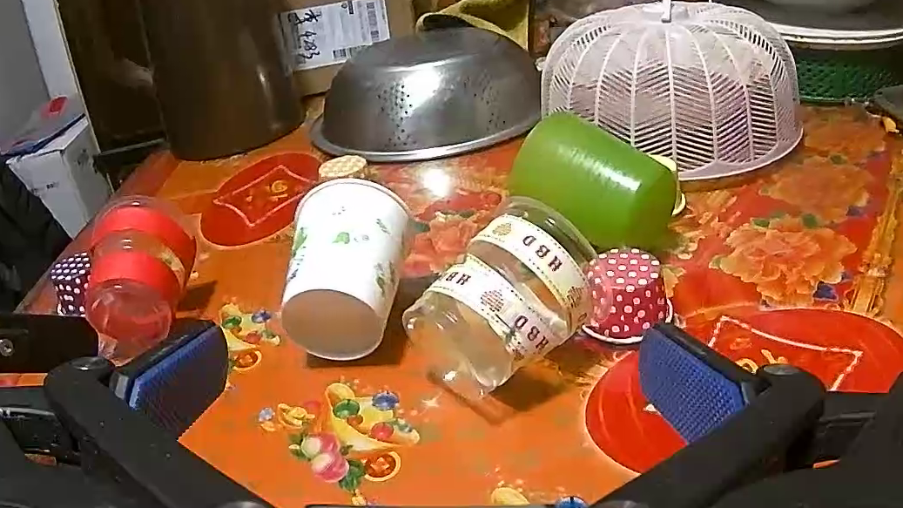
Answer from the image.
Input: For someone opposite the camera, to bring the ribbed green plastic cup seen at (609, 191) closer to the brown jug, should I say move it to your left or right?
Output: right
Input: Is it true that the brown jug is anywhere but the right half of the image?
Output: yes
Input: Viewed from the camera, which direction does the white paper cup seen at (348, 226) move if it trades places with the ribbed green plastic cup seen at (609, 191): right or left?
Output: right
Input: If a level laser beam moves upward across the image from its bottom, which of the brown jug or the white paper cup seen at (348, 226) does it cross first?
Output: the white paper cup
